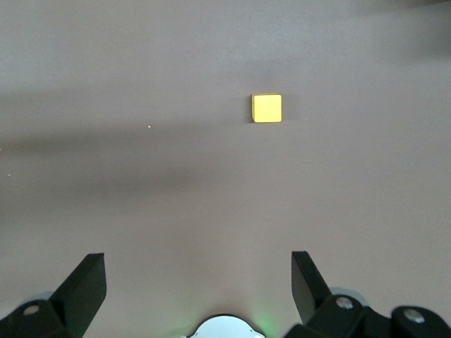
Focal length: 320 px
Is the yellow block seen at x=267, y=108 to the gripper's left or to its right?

Relative to my fingers, the yellow block seen at x=267, y=108 is on my right.

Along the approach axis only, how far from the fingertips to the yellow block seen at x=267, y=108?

Depth-wise, along the approach, the yellow block seen at x=267, y=108 lies in front of the fingers by 42.6 cm.

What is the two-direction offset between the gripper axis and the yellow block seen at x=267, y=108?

To center the yellow block seen at x=267, y=108 on the tool axis, the gripper moves 10.2 cm to the right and 7.4 cm up.

